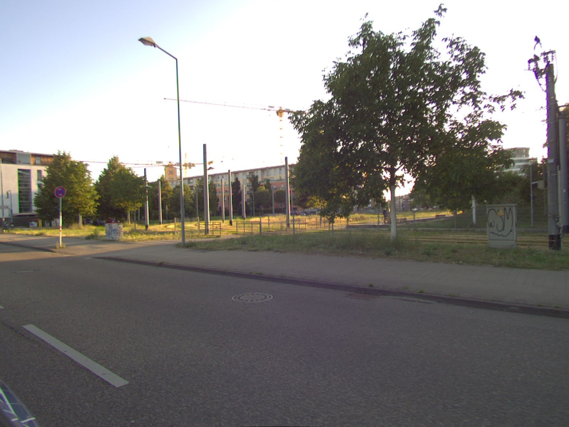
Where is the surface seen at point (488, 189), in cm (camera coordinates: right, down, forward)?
(1371, -156, 2400)

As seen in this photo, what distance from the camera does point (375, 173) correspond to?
1176cm

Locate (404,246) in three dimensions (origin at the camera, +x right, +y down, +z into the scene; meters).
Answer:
(4.19, 1.10, 12.44)

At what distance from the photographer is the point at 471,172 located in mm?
10196

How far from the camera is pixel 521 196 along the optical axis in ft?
84.7

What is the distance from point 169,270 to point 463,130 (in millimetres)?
9974

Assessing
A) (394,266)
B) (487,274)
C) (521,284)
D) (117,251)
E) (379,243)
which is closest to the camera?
(521,284)

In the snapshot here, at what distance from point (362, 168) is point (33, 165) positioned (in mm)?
82700

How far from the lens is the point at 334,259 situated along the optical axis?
10757 mm

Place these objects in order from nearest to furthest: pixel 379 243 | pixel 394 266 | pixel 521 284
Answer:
pixel 521 284, pixel 394 266, pixel 379 243

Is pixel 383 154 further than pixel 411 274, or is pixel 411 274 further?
pixel 383 154

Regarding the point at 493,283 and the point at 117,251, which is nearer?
the point at 493,283

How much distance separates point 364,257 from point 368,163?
10.9ft

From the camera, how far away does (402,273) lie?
8204 mm

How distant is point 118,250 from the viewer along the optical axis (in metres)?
16.9

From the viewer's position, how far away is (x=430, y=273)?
803 centimetres

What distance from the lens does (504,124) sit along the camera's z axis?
10.6 metres

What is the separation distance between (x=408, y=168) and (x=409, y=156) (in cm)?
41

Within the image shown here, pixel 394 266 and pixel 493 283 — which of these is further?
pixel 394 266

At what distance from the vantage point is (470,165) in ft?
33.1

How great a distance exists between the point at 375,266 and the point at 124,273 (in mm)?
6989

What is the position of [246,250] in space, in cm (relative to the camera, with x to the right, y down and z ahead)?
(-147, 142, 1387)

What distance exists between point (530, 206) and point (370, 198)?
78.8 ft
